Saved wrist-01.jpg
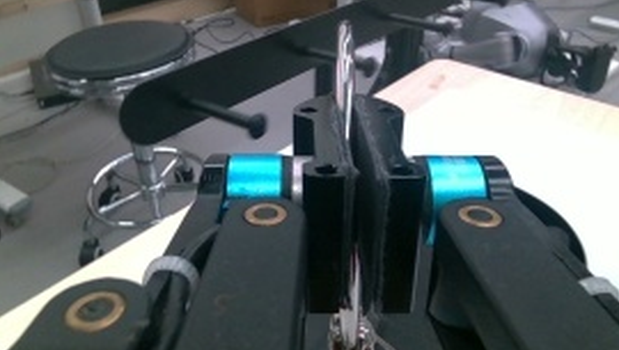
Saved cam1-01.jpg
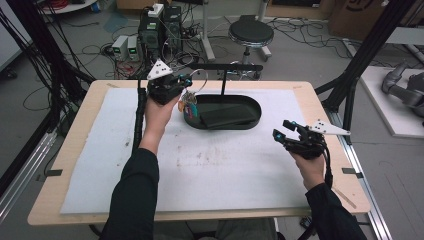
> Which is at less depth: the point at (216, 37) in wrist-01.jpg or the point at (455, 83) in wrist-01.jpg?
Going with the point at (455, 83) in wrist-01.jpg.
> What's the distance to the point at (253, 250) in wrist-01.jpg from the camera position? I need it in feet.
Approximately 0.2 feet.
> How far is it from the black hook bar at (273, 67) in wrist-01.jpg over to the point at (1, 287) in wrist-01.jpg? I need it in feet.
Roughly 4.1 feet.
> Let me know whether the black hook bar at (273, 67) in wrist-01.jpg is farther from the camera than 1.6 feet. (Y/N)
N
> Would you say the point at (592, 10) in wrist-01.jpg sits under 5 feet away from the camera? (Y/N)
N
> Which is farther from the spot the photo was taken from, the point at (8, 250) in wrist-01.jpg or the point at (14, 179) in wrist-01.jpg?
The point at (14, 179) in wrist-01.jpg is further.
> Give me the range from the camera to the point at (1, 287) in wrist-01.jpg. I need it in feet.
That's 3.9 feet.
